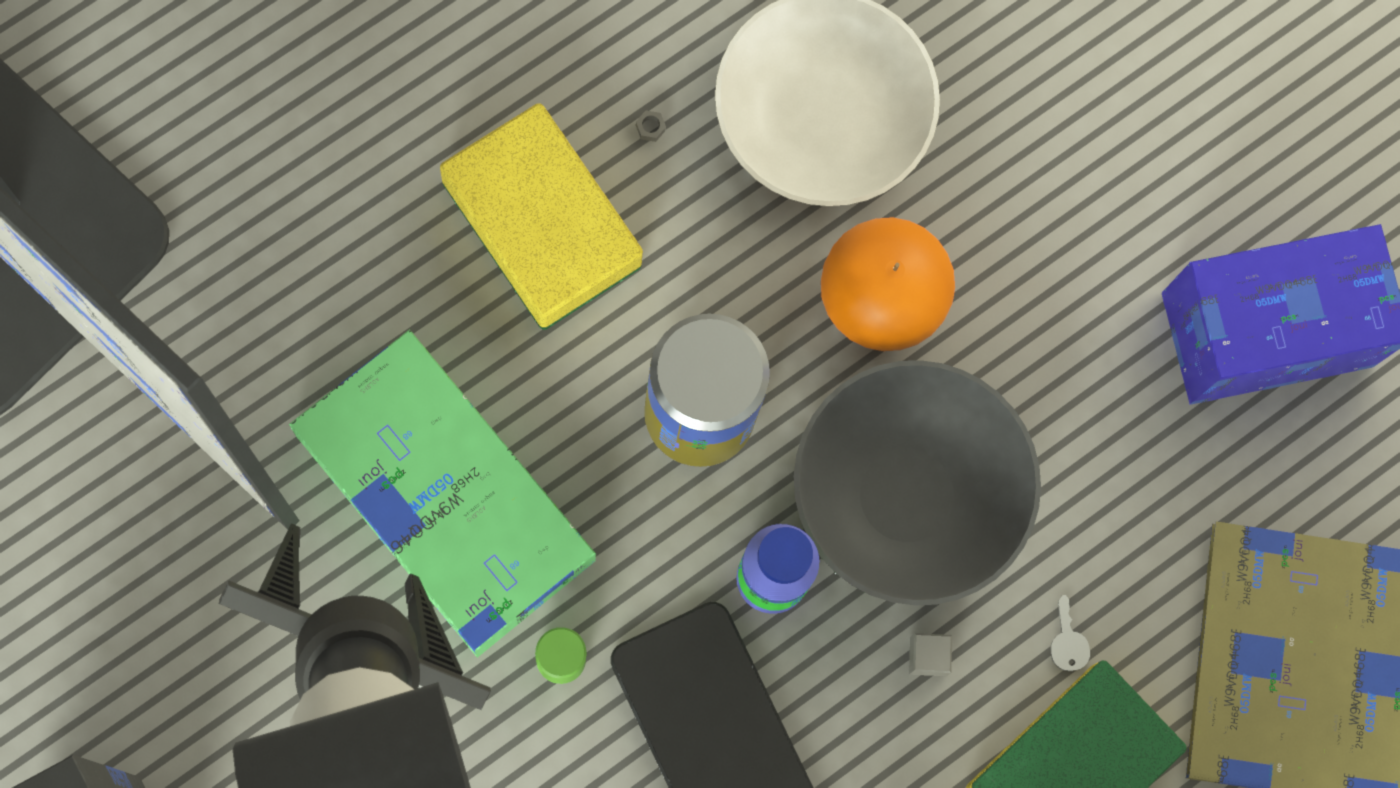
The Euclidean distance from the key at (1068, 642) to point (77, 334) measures 2.0 feet.
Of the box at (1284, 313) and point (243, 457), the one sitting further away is the box at (1284, 313).
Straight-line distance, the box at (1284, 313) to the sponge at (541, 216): 1.4 feet.
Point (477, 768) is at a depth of 4.9 feet.
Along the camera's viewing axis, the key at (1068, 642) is 5.0 feet out.
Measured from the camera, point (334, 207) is 5.1 feet away.
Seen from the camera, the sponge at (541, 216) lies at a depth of 5.0 feet.
